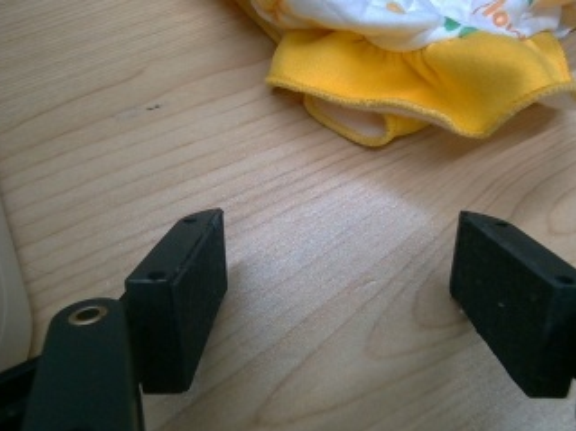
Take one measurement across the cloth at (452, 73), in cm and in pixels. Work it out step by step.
Real size ≈ 10.5 cm
Edge pixels: (269, 73), (569, 73)
Apparent size = 569 - 269 = 300 px
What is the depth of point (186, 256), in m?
0.071
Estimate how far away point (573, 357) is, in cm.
6.4
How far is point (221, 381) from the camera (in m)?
0.096
